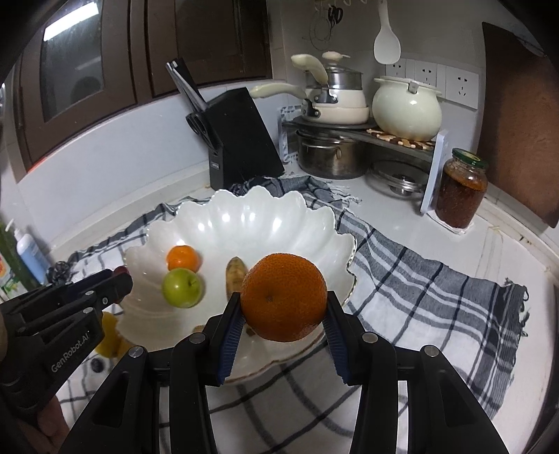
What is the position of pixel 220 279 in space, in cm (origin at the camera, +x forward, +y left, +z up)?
(27.7, 8.2, -5.2)

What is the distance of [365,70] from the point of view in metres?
0.429

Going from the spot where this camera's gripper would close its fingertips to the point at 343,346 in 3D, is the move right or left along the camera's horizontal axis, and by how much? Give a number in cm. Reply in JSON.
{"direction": "right", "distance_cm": 2.2}

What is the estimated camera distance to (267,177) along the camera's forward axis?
45.3cm

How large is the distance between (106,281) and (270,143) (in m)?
0.435

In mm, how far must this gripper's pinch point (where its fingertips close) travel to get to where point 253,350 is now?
104

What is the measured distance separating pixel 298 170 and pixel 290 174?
0.119ft

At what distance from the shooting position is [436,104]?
283 mm

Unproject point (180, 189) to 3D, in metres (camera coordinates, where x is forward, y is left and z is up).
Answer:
(0.481, 0.253, 0.126)

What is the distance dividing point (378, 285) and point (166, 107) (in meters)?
0.540

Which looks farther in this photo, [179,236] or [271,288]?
[179,236]

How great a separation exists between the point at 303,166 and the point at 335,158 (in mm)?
100

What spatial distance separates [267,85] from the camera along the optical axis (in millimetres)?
328

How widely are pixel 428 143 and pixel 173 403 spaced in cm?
51.0

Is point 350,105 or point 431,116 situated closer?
point 431,116

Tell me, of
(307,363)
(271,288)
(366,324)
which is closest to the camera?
(271,288)

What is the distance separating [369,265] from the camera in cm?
27.7

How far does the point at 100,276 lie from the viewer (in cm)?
13.2

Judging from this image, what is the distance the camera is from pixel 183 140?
17.24 inches

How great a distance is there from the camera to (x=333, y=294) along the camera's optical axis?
11.0 cm

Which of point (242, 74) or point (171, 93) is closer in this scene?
point (171, 93)

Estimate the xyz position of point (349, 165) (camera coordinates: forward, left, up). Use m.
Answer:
(0.475, -0.158, 0.177)

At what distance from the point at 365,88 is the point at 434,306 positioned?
0.552 metres

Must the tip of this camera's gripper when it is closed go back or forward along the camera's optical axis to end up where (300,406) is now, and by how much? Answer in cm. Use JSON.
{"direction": "forward", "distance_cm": 2.8}

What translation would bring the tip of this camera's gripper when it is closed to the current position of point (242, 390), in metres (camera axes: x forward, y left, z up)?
(0.042, 0.041, -0.111)

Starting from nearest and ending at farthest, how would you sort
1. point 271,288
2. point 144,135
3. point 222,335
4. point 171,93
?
1. point 222,335
2. point 271,288
3. point 144,135
4. point 171,93

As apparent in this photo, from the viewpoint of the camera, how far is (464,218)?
308mm
